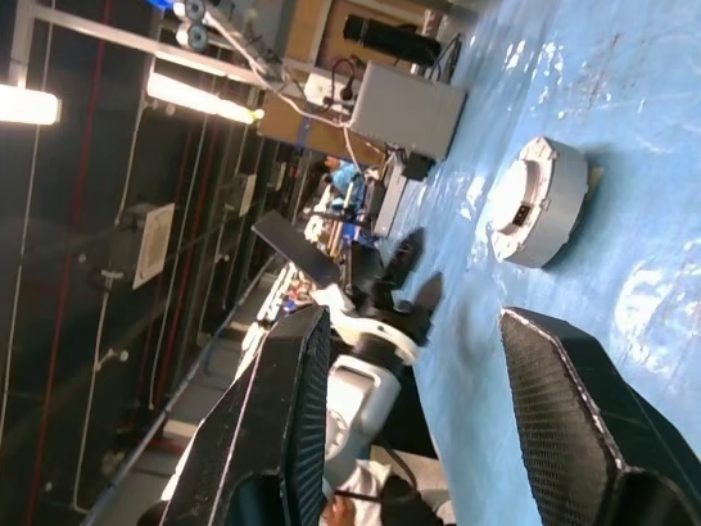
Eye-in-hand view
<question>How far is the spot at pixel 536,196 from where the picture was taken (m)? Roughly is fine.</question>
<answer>0.33 meters</answer>
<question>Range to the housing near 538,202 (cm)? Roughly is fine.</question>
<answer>32 centimeters</answer>
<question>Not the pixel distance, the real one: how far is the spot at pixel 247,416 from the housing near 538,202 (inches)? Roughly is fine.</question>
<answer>12 inches</answer>
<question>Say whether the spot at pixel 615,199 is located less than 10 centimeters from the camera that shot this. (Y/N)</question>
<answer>N</answer>
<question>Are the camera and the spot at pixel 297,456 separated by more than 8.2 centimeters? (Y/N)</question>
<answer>N</answer>
